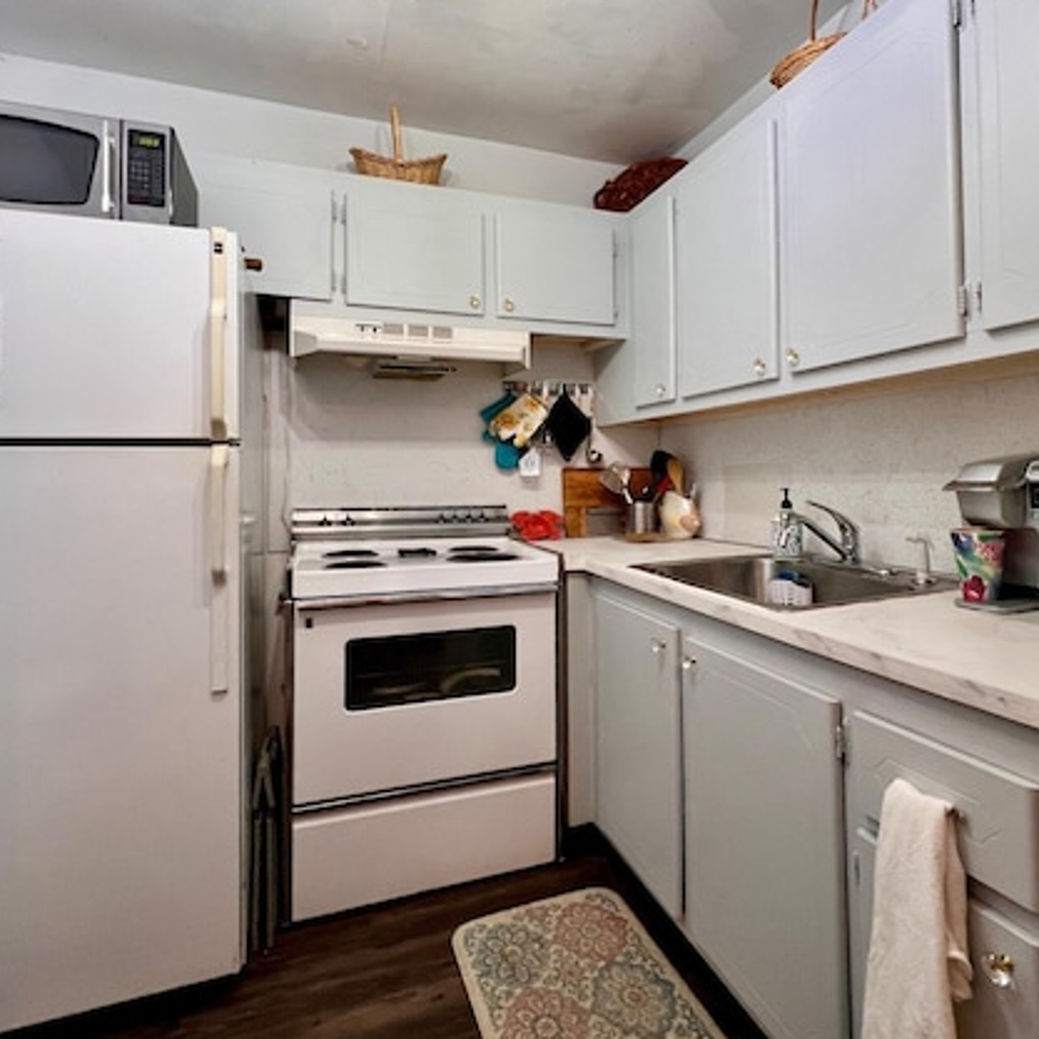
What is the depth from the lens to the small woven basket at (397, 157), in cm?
216.6
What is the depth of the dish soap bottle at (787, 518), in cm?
192.2
